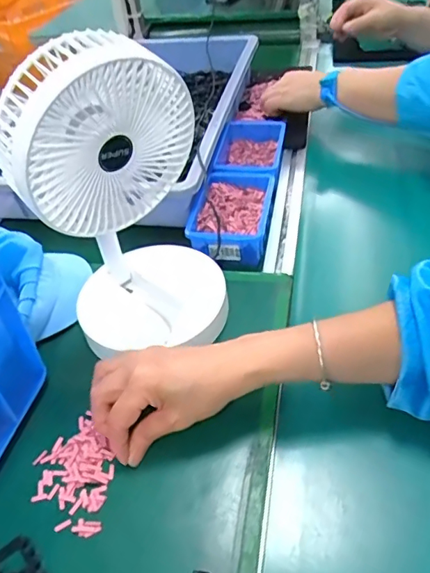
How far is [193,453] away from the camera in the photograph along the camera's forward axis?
0.42m

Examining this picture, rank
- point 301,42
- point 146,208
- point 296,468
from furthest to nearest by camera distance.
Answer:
point 301,42 > point 146,208 > point 296,468

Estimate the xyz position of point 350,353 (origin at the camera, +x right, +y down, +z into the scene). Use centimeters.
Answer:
(11.5, 5.7, 40.6)

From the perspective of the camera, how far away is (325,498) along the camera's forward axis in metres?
0.40

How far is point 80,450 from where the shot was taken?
0.42 m

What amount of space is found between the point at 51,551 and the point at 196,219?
1.281 ft

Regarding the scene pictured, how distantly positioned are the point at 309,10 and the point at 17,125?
92.3 cm

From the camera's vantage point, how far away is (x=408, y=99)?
645 mm

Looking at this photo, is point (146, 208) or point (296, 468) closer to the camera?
point (296, 468)

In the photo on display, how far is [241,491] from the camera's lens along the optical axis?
15.47 inches

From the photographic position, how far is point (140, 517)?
38.7cm

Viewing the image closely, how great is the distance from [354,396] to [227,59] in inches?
30.06

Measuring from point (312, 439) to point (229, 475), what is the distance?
86 mm

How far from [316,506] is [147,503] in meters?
0.14

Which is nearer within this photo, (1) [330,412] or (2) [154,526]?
(2) [154,526]

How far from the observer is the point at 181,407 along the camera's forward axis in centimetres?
39.1

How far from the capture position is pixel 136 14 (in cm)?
117.6

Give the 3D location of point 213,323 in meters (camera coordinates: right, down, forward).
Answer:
(-0.002, 0.039, 0.517)

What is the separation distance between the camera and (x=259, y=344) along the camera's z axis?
16.37 inches

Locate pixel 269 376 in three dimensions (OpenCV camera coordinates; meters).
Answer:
(0.046, 0.075, 0.400)

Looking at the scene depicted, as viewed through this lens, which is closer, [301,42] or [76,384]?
[76,384]

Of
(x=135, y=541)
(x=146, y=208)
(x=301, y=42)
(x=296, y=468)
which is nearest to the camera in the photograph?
(x=135, y=541)

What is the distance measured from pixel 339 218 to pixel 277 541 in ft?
1.69
